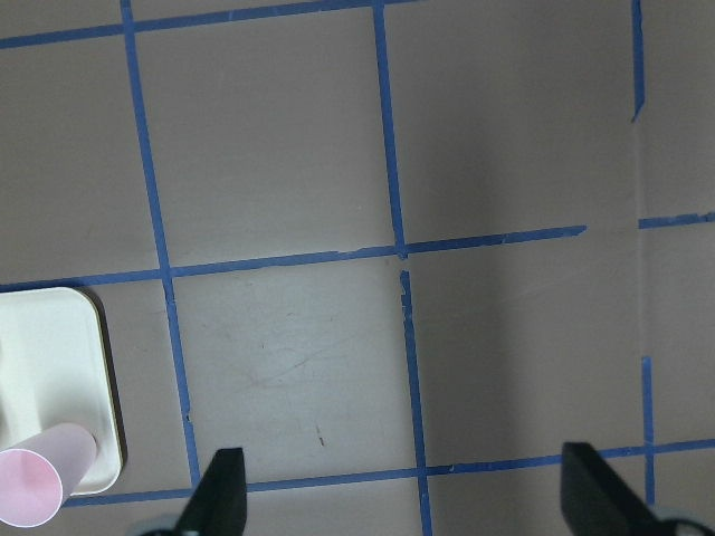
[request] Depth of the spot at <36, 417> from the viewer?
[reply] 21.5 inches
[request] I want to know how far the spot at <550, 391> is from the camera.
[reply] 21.4 inches
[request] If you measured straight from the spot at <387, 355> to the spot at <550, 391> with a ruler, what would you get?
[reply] 6.9 inches
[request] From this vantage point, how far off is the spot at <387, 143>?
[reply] 20.1 inches
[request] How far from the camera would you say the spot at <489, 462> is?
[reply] 21.8 inches
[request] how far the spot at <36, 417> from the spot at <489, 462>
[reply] 19.0 inches
